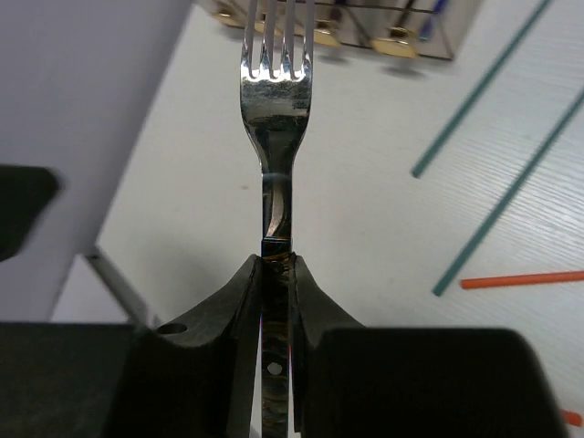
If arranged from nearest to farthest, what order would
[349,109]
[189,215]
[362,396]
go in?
[362,396] < [349,109] < [189,215]

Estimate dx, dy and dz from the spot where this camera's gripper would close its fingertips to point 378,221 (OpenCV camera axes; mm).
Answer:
(83, -19, 168)

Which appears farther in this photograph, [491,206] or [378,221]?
[378,221]

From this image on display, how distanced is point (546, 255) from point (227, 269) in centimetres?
30.2

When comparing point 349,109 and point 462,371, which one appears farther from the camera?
point 349,109

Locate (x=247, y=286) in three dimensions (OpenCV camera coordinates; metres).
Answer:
(-0.013, 0.018, 0.107)

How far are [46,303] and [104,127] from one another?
1.060 ft

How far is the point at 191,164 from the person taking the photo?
475mm

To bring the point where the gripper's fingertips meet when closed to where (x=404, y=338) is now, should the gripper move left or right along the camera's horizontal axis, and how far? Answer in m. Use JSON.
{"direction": "right", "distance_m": 0.017}

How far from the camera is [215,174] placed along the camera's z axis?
0.446 m

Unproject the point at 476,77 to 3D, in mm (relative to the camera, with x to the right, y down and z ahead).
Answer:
(150, -120, 288)

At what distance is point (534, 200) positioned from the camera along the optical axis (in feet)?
0.834

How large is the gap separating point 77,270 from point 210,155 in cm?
33.5

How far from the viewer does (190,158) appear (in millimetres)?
478

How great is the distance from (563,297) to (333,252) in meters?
0.177

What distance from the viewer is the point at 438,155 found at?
296mm

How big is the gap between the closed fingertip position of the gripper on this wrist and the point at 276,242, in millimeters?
23

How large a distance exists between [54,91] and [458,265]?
0.545 meters

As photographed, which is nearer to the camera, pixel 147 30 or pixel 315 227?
pixel 315 227

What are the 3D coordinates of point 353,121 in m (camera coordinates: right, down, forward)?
(0.059, -0.100, 0.346)

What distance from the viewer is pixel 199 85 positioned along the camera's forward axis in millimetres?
491

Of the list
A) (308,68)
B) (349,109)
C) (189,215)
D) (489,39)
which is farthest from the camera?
(189,215)

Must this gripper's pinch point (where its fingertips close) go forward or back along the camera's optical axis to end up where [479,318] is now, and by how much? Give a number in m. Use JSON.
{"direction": "forward", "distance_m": 0.113}

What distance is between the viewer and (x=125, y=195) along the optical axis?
0.556 m

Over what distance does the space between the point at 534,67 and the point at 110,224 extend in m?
0.576

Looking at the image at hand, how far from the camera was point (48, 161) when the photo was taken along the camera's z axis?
0.518 meters

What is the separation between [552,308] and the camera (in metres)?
0.239
